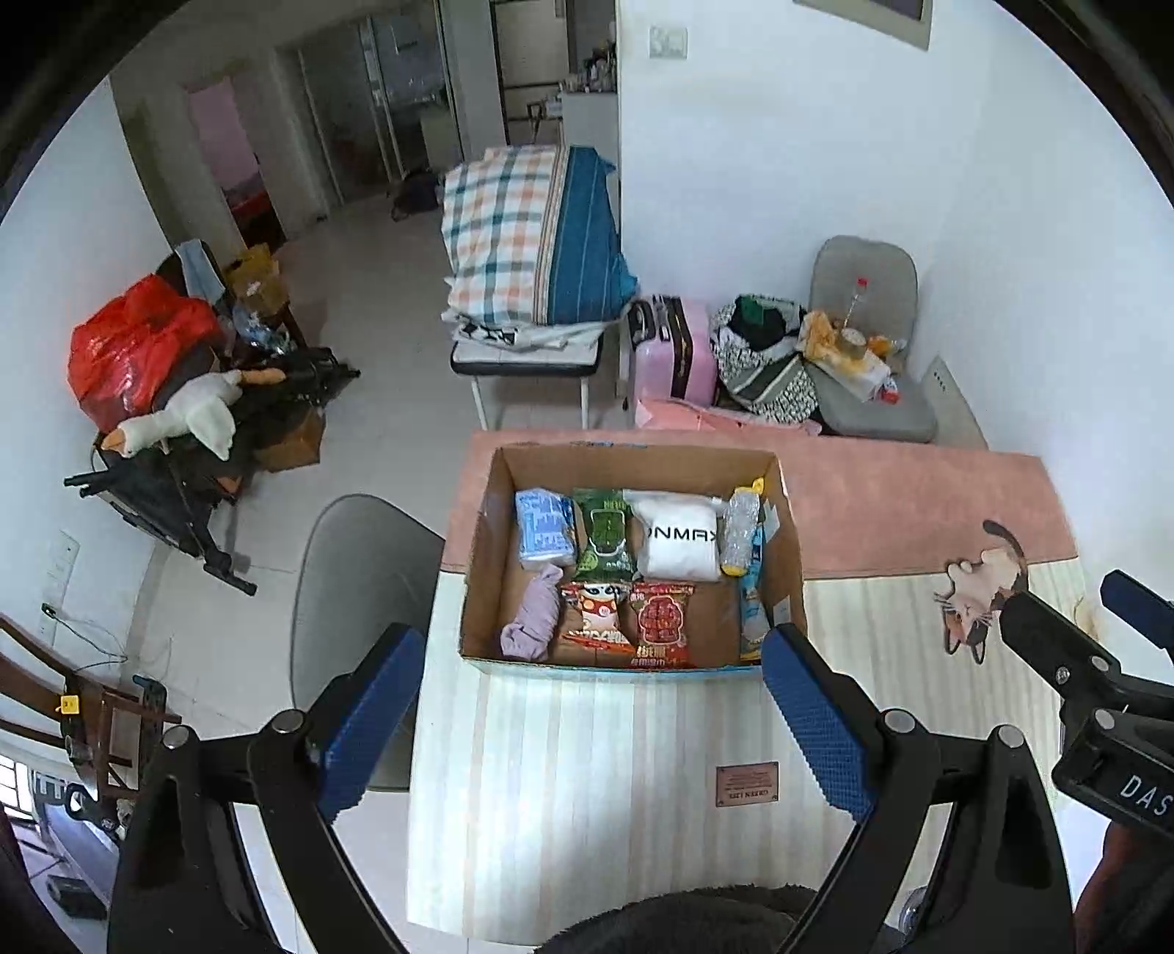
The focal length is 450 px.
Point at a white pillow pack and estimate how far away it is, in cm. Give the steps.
Position in the image: (679, 544)
Endpoints: (670, 580), (676, 493)
Apparent size = √((676 - 670)² + (580 - 493)²) = 87 px
True size ≈ 10.6 cm
Distance = focal length · true size / apparent size = 450 · 10.6 / 87 = 54.8 cm
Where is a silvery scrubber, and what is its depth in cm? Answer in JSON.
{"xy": [742, 528], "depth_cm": 50.9}
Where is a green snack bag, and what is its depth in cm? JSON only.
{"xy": [602, 535], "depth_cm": 52.8}
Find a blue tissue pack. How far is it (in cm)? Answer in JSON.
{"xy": [544, 528], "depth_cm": 53.5}
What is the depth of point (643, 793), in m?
0.414
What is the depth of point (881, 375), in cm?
104.7
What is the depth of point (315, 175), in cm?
287.9
